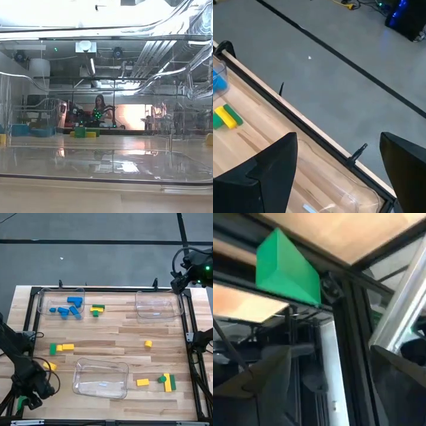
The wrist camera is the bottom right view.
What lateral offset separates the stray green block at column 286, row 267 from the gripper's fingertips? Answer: Estimate: 2.9 cm to the left.
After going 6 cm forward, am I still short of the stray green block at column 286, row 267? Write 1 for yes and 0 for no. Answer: 0
